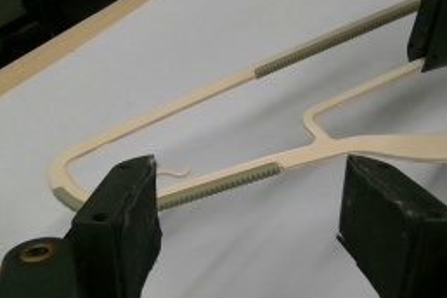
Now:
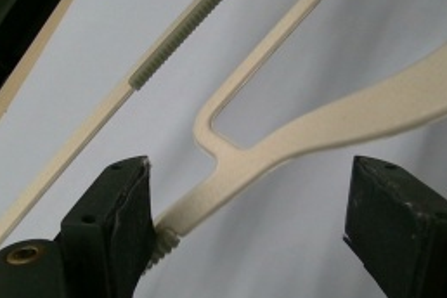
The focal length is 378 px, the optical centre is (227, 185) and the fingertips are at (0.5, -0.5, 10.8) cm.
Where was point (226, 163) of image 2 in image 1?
[319, 142]
